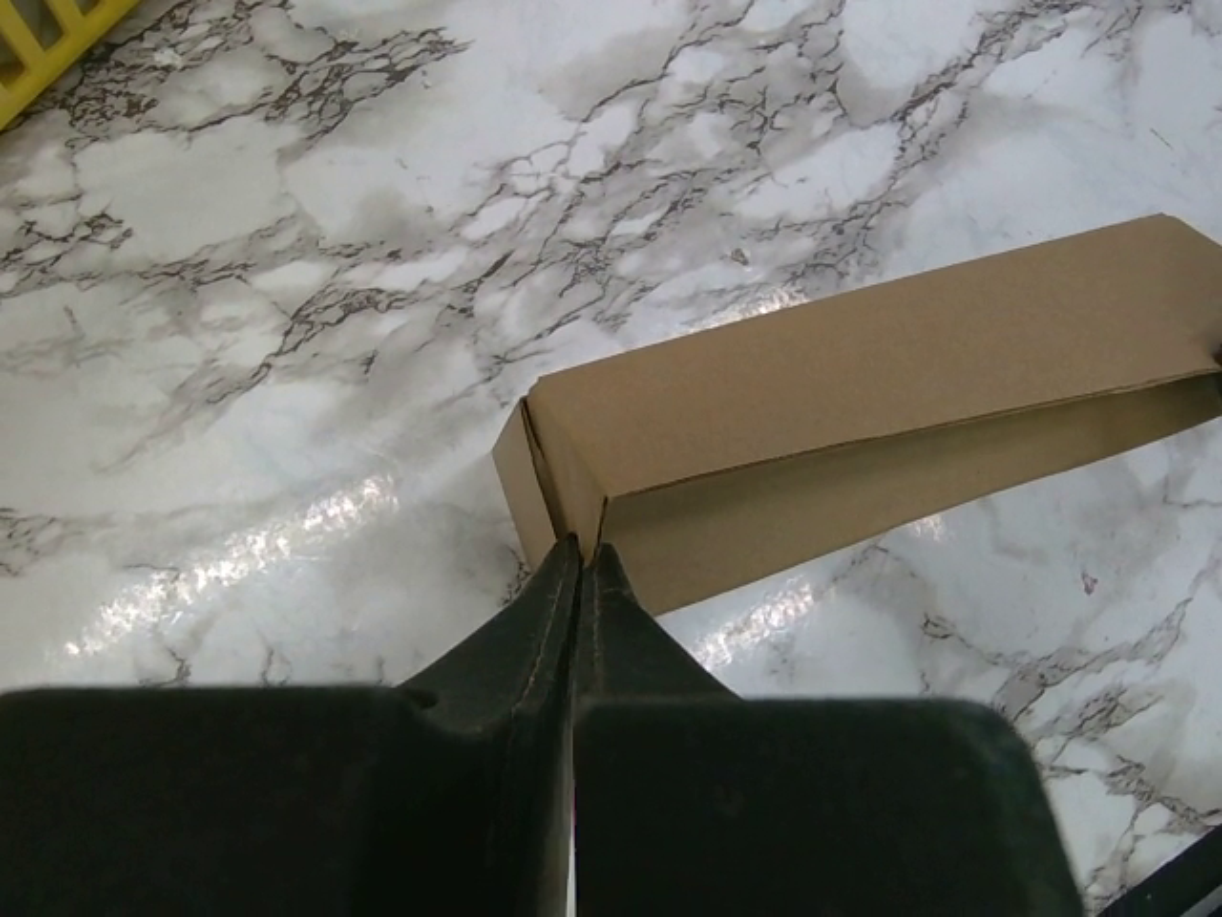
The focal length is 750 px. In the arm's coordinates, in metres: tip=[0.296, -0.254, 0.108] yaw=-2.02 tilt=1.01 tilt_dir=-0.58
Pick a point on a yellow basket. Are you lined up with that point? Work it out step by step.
Yellow basket: at (44, 33)
Where the gripper would land, going straight down: (535, 561)
Error right in the image ≈ -0.138 m
Error up in the image ≈ 0.142 m
Image right, in the arm's axes = (cos(yaw), sin(yaw)) = (cos(-2.02), sin(-2.02)) = (-0.434, -0.901)
Image up, in the arm's axes = (-sin(yaw), cos(yaw)) = (0.901, -0.434)
Move = error right * image right + error up * image up = -0.138 * (-0.434, -0.901) + 0.142 * (0.901, -0.434) = (0.188, 0.063) m
New position = tip + move = (0.296, -0.254) + (0.188, 0.063) = (0.484, -0.191) m
Length of the move = sqrt(0.188^2 + 0.063^2) = 0.198 m
Lined up (within 0.02 m)? 0.198 >= 0.02, so no
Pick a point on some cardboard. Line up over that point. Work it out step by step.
Cardboard: at (732, 453)
Where the gripper would land, going straight down: (535, 561)
Error right in the image ≈ 0.026 m
Error up in the image ≈ 0.020 m
Image right, in the arm's axes = (cos(yaw), sin(yaw)) = (cos(-2.02), sin(-2.02)) = (-0.434, -0.901)
Image up, in the arm's axes = (-sin(yaw), cos(yaw)) = (0.901, -0.434)
Move = error right * image right + error up * image up = 0.026 * (-0.434, -0.901) + 0.020 * (0.901, -0.434) = (0.007, -0.032) m
New position = tip + move = (0.296, -0.254) + (0.007, -0.032) = (0.303, -0.286) m
Length of the move = sqrt(0.007^2 + (-0.032)^2) = 0.033 m
Lined up already (within 0.02 m)? 0.033 >= 0.02, so no
